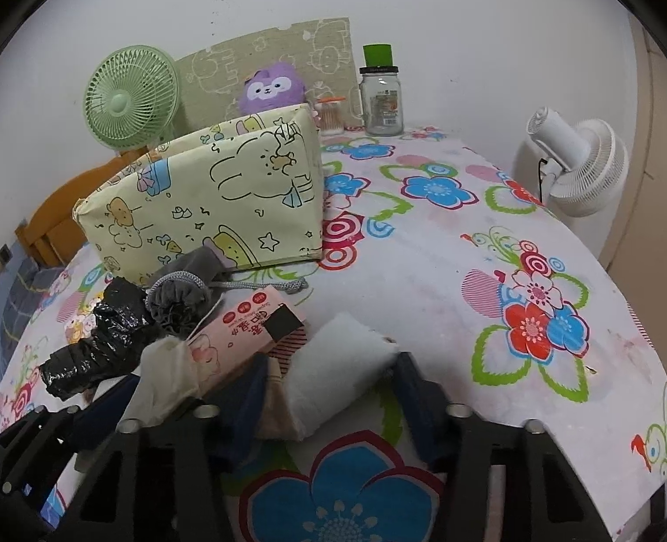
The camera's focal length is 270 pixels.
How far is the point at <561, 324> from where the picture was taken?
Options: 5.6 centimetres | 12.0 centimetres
12.0 centimetres

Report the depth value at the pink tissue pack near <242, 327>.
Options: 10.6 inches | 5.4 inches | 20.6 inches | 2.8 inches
5.4 inches

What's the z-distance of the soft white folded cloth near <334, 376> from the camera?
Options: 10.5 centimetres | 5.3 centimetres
10.5 centimetres

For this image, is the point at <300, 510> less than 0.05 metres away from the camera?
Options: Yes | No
No

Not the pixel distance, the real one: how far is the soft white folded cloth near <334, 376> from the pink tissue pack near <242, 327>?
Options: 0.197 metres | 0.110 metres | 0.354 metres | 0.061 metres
0.061 metres

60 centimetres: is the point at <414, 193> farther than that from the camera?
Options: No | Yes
No

